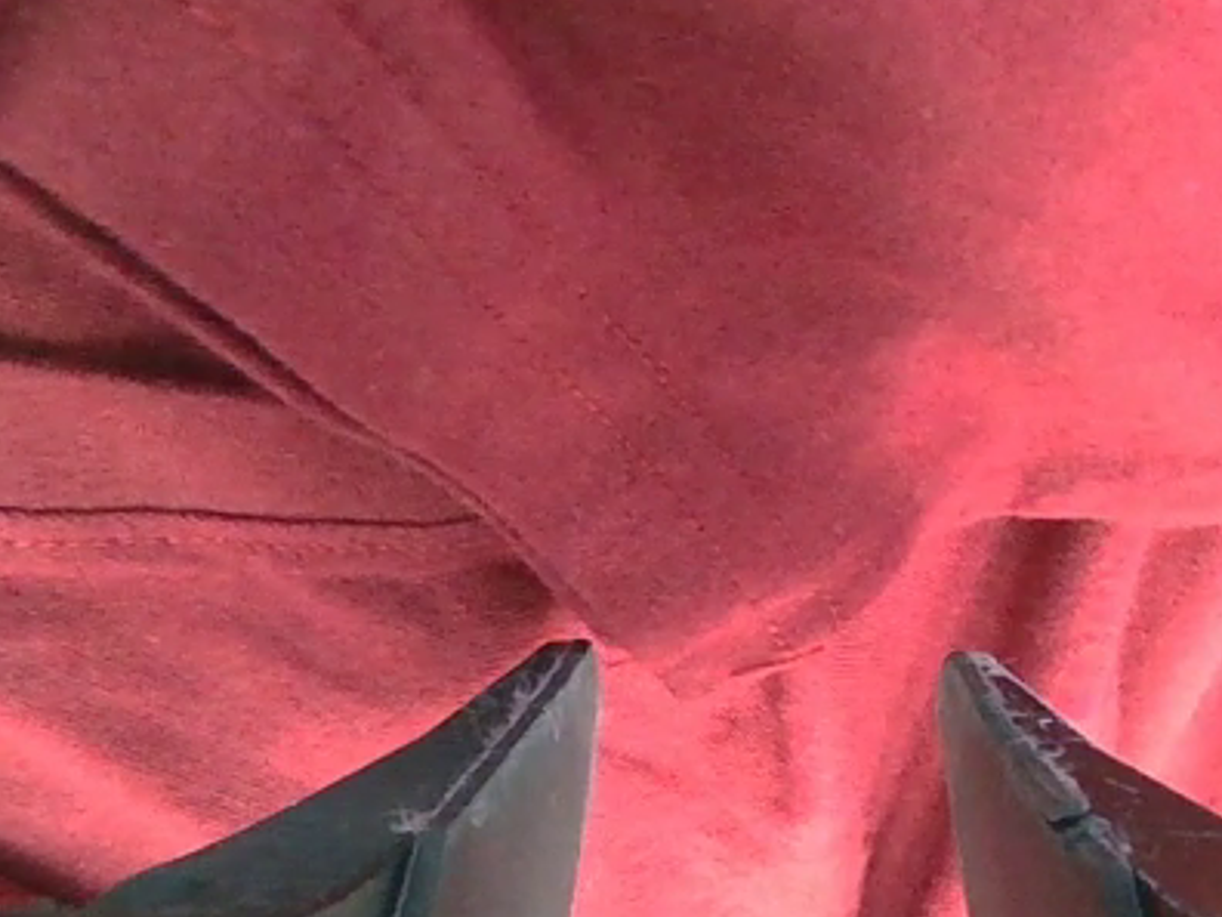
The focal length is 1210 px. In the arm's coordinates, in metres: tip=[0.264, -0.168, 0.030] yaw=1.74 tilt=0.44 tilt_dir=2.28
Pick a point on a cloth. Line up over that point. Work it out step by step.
Cloth: pixel (1143, 242)
Going straight down, the gripper lands at: (758, 673)
Gap right in the image ≈ 0.040 m
Gap up in the image ≈ 0.055 m
Image right, in the arm's axes = (cos(yaw), sin(yaw)) = (cos(1.74), sin(1.74)) = (-0.168, 0.986)
Image up, in the arm's axes = (-sin(yaw), cos(yaw)) = (-0.986, -0.168)
Move = gap right × image right + gap up × image up = 0.040 × (-0.168, 0.986) + 0.055 × (-0.986, -0.168) = (-0.061, 0.030) m
New position = tip + move = (0.264, -0.168) + (-0.061, 0.030) = (0.203, -0.138) m
Length of the move = √((-0.061)² + 0.030²) = 0.068 m
Lined up before the move (within 0.02 m)? 0.068 ≥ 0.02, so no
